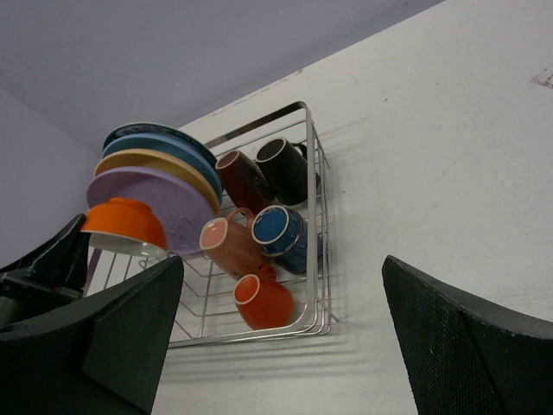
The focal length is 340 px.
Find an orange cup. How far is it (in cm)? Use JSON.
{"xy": [263, 302], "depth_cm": 38.0}
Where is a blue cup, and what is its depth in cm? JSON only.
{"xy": [279, 229], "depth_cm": 37.8}
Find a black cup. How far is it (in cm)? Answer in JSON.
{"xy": [282, 166], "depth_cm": 44.5}
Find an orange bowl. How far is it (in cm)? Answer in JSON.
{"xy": [122, 225], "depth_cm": 39.5}
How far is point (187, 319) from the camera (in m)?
0.53
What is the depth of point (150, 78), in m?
0.79
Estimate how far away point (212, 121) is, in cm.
79.0
